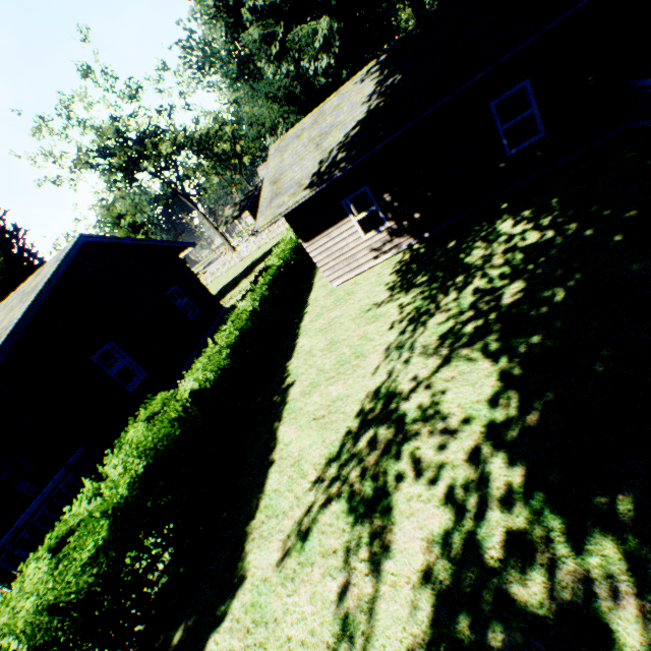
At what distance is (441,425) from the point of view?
513 centimetres

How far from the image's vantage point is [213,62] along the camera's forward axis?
2342cm

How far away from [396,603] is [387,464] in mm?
1777

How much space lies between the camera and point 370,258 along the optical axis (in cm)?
1227

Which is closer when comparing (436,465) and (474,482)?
(474,482)

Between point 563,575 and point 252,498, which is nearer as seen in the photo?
point 563,575

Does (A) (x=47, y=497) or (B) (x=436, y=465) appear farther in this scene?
(A) (x=47, y=497)

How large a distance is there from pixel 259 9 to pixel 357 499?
2358cm

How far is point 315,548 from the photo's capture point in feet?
15.6

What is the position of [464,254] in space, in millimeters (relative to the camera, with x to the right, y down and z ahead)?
(3846, -1958, 9016)

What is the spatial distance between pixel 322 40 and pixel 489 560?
2307 centimetres

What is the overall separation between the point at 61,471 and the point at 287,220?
9.77 meters

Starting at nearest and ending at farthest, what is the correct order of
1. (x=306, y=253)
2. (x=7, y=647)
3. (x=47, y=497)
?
1. (x=7, y=647)
2. (x=47, y=497)
3. (x=306, y=253)

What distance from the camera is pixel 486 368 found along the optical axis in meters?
5.49

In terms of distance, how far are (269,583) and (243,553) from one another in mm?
879

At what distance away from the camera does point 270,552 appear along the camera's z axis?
16.9 ft

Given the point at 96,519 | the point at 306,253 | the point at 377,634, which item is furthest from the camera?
the point at 306,253

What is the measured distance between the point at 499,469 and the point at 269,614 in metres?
3.65

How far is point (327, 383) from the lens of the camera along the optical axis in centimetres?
799

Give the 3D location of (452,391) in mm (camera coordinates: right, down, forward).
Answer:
(2160, 1119, 5551)

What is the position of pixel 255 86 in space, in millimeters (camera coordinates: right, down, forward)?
(-4622, -15824, 21594)

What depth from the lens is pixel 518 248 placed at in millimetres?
7715

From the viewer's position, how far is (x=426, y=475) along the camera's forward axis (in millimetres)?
4637
